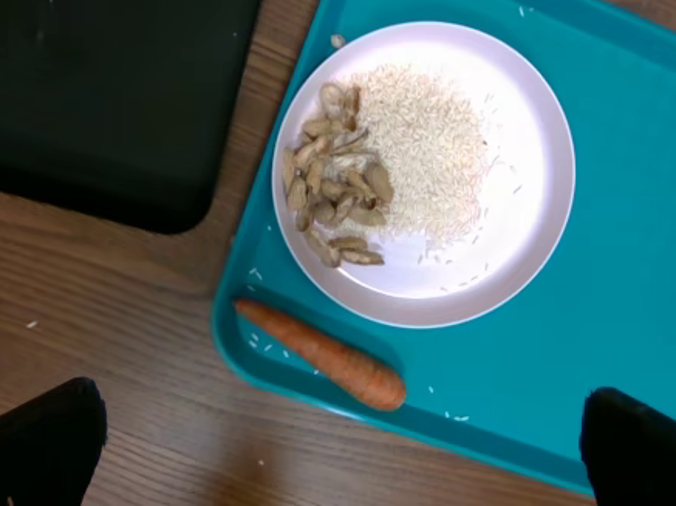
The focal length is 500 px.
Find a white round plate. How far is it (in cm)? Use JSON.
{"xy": [430, 290], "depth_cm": 33.5}
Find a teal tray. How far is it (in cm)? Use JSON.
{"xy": [675, 310], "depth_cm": 34.9}
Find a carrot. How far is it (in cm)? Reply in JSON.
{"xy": [362, 375], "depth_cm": 32.0}
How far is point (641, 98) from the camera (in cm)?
32.7
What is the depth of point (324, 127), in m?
0.306
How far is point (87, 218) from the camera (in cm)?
32.1
